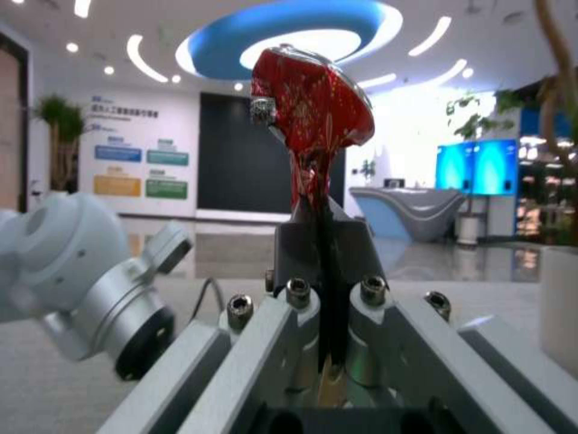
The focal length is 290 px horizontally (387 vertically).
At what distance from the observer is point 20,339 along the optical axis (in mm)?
1372

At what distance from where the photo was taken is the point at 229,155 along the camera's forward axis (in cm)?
623.6

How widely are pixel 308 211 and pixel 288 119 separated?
0.031 metres

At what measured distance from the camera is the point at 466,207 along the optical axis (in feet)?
21.211

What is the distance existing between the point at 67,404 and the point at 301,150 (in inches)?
49.59

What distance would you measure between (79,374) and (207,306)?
0.733 m

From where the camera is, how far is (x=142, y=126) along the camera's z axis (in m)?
6.122

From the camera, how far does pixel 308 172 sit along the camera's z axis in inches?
5.05

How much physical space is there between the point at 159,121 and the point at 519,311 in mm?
6346

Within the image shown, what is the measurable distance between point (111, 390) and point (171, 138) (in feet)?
18.662

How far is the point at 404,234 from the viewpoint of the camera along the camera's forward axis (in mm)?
6365

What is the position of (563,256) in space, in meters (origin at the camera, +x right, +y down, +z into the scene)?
(1.015, 0.109, 1.076)

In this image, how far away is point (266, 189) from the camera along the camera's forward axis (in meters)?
6.135

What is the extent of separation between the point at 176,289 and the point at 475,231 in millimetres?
6031

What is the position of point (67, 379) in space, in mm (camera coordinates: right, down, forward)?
(-863, 469, 1115)

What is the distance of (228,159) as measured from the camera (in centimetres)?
623.8

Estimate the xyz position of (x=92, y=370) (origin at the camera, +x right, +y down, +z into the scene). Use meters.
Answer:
(-0.806, 0.466, 1.174)

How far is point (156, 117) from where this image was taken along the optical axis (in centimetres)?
613.9
